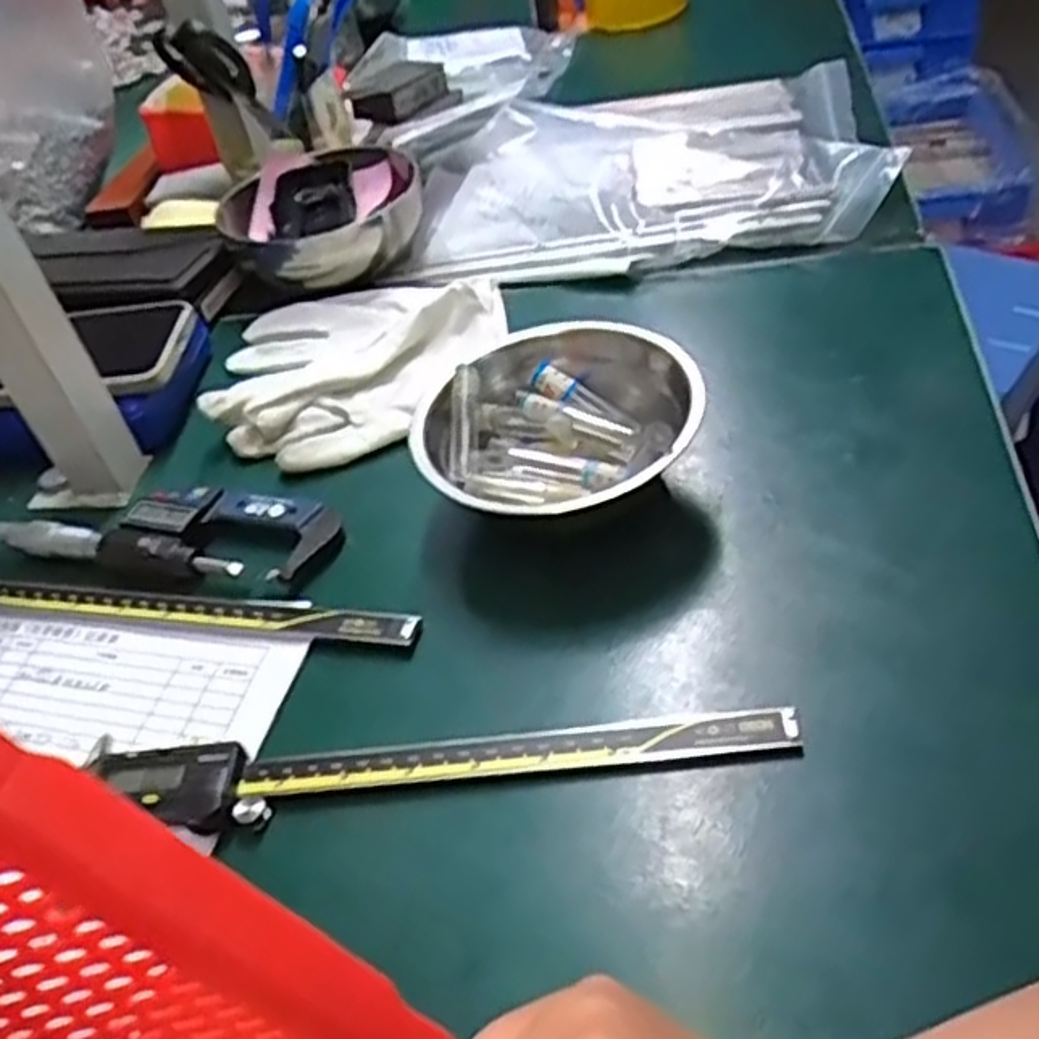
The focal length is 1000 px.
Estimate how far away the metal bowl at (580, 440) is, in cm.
46.6
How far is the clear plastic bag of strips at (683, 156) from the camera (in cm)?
66.9
